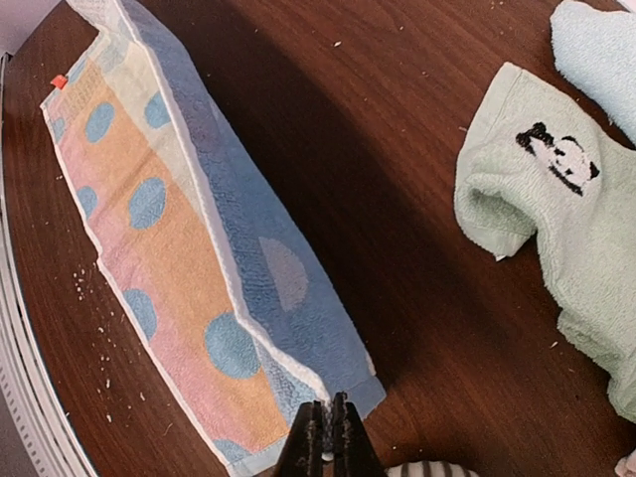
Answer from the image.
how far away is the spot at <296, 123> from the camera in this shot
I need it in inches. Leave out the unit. 9.1
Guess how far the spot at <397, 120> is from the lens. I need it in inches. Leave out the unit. 8.5
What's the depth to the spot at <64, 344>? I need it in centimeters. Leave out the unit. 24.6
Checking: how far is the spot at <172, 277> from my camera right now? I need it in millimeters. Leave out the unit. 230
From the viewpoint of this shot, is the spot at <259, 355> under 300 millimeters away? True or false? true
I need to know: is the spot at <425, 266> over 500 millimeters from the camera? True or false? false
